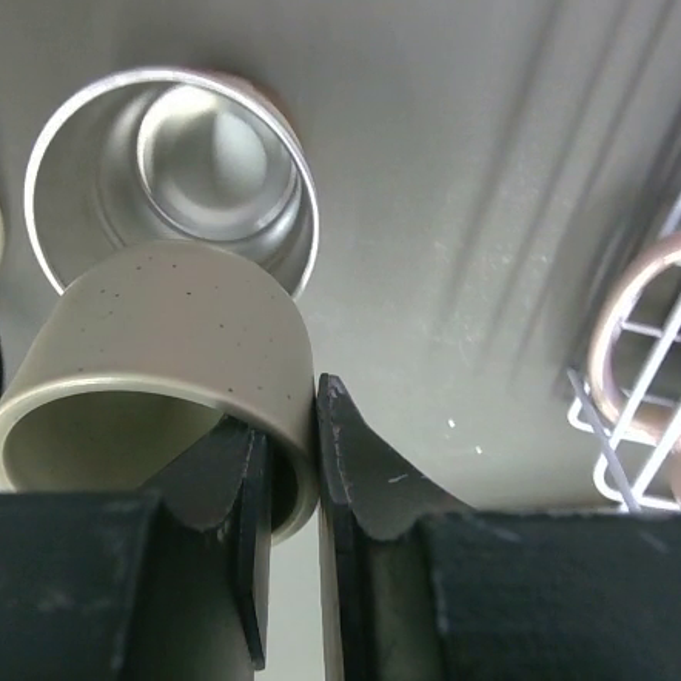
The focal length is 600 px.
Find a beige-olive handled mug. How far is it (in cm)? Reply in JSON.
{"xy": [176, 335], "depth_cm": 10.9}
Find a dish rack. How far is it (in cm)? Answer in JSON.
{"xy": [624, 489], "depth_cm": 20.6}
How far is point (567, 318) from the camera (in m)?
0.256
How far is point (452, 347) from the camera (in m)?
0.265
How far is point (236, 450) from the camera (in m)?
0.096
